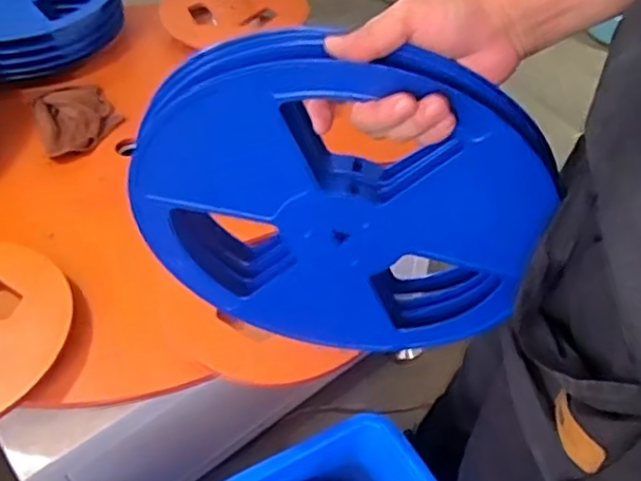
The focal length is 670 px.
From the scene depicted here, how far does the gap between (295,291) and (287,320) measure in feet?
0.15

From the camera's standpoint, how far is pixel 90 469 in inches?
36.02

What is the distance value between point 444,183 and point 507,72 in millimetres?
88

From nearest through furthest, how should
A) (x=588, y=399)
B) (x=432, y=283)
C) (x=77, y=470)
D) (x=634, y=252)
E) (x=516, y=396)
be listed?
1. (x=634, y=252)
2. (x=588, y=399)
3. (x=516, y=396)
4. (x=432, y=283)
5. (x=77, y=470)

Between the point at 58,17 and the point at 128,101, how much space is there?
18.8cm

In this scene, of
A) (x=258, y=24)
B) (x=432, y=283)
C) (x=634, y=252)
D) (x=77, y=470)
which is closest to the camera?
(x=634, y=252)

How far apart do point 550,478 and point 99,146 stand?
2.805 ft

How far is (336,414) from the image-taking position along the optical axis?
130.8cm

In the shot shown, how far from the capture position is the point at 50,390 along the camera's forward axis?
2.587ft

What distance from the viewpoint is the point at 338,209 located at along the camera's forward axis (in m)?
0.50

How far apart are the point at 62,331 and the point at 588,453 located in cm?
64.2

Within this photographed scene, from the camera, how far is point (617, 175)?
28.1cm

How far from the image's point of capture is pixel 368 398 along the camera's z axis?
1313 mm

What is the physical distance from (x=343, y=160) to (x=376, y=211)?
0.148 feet

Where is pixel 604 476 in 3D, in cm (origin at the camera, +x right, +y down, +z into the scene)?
(17.3, 14.1, 39.3)

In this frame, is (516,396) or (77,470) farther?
(77,470)

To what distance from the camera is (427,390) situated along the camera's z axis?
1.31 m

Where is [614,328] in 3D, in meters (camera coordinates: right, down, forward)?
(0.178, 0.053, 0.391)

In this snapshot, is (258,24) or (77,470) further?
(258,24)

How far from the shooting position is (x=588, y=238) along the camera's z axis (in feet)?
1.37

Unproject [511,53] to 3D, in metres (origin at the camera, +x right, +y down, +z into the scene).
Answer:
(0.121, -0.117, 0.407)

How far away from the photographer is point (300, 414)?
1293 millimetres

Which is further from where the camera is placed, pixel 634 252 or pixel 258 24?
pixel 258 24
